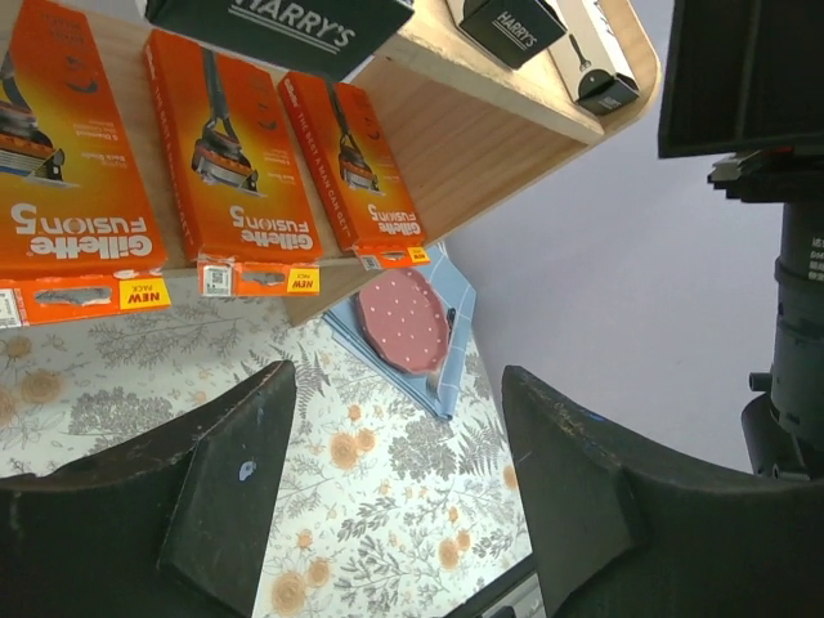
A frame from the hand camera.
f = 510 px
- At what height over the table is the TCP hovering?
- ~16.0in
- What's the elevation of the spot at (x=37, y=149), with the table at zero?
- ~9.4in
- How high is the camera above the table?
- ~19.9in
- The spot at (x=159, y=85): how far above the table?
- ~9.1in
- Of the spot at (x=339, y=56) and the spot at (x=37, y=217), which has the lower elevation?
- the spot at (x=37, y=217)
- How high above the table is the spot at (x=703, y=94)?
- ~19.7in
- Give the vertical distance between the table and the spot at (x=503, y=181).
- ~13.2in
